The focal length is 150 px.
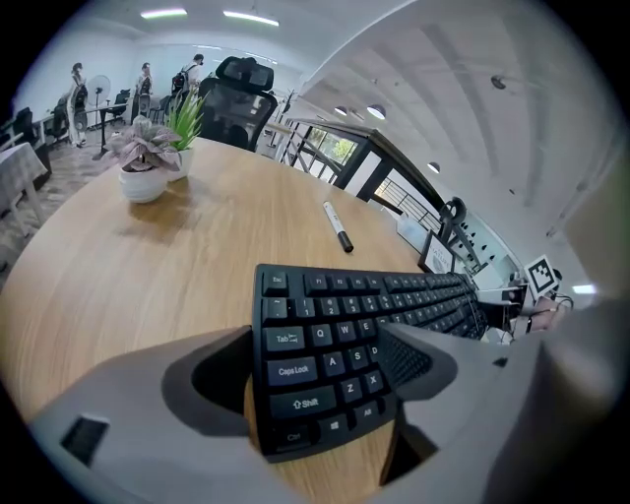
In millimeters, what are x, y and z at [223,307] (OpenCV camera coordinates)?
(-72, 44, 102)

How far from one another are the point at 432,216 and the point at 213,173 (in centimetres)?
656.4

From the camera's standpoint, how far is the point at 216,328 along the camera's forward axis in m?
0.088

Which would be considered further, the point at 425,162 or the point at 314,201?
the point at 425,162

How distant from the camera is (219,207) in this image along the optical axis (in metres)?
0.171

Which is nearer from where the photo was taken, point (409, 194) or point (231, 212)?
point (231, 212)

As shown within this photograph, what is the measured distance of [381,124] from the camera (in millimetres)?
4643

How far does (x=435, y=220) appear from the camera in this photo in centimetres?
466.9

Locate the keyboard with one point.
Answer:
(394, 294)

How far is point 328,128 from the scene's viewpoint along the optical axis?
33.72 inches

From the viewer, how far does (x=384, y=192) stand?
6.230 meters

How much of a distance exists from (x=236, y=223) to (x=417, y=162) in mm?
7259

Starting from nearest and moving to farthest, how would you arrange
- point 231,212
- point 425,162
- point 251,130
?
1. point 231,212
2. point 251,130
3. point 425,162

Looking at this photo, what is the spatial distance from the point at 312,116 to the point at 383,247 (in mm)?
7796

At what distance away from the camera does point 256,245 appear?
160 mm

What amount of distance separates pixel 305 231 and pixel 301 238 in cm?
2.0

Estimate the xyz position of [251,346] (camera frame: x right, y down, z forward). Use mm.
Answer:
(-44, 65, 87)

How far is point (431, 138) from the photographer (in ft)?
12.050
